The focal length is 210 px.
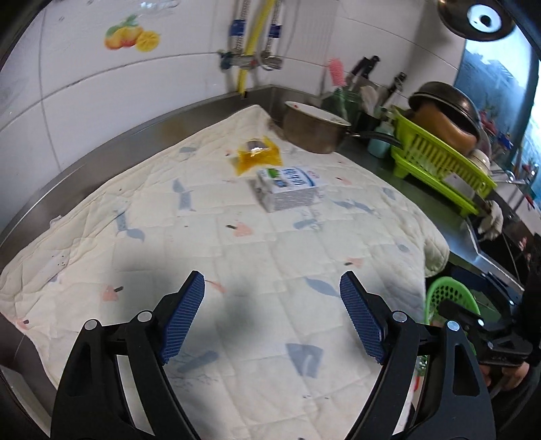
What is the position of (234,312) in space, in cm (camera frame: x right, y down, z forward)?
(-4.2, 10.5, 21.4)

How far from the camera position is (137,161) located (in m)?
0.272

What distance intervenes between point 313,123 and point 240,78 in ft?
0.728

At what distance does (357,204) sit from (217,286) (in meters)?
0.301

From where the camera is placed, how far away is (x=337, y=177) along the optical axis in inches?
17.51

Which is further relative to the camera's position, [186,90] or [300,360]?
[186,90]

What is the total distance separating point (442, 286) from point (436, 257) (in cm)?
9.0

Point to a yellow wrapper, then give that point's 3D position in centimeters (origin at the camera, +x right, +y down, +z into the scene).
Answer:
[257,153], at (-2.8, -12.0, 37.2)

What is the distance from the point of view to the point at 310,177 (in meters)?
0.349

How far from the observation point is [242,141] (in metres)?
0.484

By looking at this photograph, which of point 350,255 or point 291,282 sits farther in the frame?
point 350,255

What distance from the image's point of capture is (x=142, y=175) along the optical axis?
28.6cm

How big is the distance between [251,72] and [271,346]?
612 mm

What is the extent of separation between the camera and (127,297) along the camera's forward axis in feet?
0.627

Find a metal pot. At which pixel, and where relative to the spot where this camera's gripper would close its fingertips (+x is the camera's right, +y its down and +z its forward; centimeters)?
[314, 127], offset (10.2, -25.4, 33.2)

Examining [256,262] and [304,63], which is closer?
[256,262]

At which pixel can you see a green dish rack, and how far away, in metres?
(439, 156), 0.431 metres

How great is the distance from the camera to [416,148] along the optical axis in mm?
464

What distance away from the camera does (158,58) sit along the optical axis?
0.219 meters

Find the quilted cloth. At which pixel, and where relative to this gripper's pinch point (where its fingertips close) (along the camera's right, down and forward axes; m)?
[203, 257], offset (-0.089, 0.015, 0.125)

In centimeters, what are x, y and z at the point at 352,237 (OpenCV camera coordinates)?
(13.1, 3.1, 32.4)
